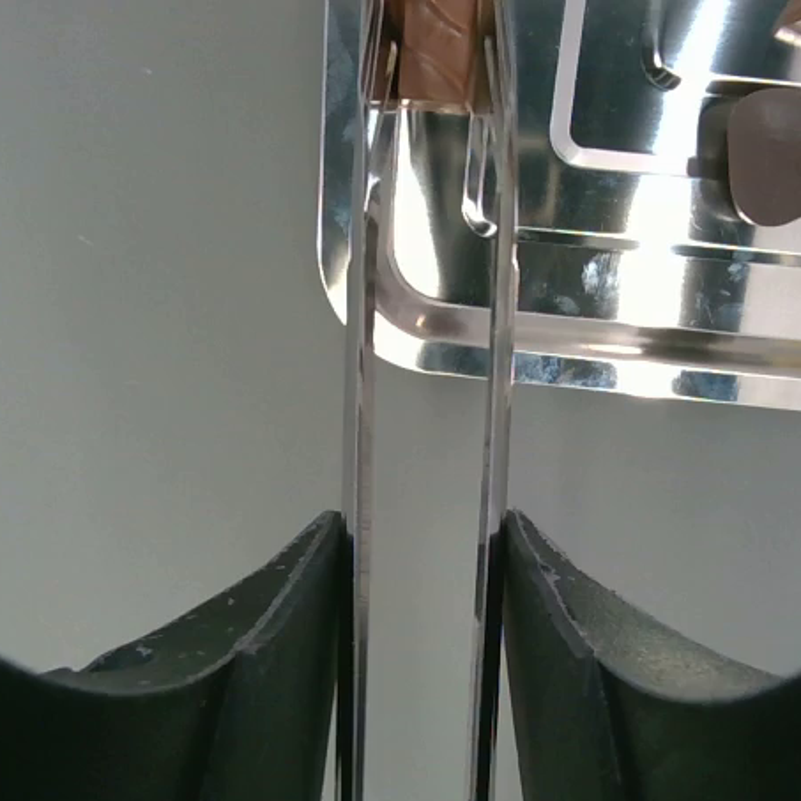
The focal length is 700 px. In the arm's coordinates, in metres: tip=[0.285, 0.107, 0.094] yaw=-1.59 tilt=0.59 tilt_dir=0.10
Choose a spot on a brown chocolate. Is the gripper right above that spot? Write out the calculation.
Brown chocolate: at (791, 151)
Spot straight below the gripper: (446, 422)
Error right in the picture ≈ 0.088 m
Error up in the picture ≈ 0.082 m
Picture right, in the arm's axes = (cos(yaw), sin(yaw)) = (cos(-1.59), sin(-1.59)) = (-0.019, -1.000)
Picture up, in the arm's axes = (-sin(yaw), cos(yaw)) = (1.000, -0.019)
Move = error right × picture right + error up × picture up = 0.088 × (-0.019, -1.000) + 0.082 × (1.000, -0.019) = (0.080, -0.090) m
Goal = tip + move = (0.285, 0.107) + (0.080, -0.090) = (0.365, 0.017) m
Length of the move = √(0.080² + (-0.090)²) = 0.120 m
Lined up (within 0.02 m)? 0.120 ≥ 0.02, so no
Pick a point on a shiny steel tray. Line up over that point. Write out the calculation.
Shiny steel tray: at (655, 296)
Spot straight below the gripper: (446, 422)
Error right in the picture ≈ 0.063 m
Error up in the picture ≈ 0.042 m
Picture right, in the arm's axes = (cos(yaw), sin(yaw)) = (cos(-1.59), sin(-1.59)) = (-0.019, -1.000)
Picture up, in the arm's axes = (-sin(yaw), cos(yaw)) = (1.000, -0.019)
Move = error right × picture right + error up × picture up = 0.063 × (-0.019, -1.000) + 0.042 × (1.000, -0.019) = (0.041, -0.064) m
Goal = tip + move = (0.285, 0.107) + (0.041, -0.064) = (0.326, 0.043) m
Length of the move = √(0.041² + (-0.064)²) = 0.076 m
Lined up before the move (within 0.02 m)? 0.076 ≥ 0.02, so no
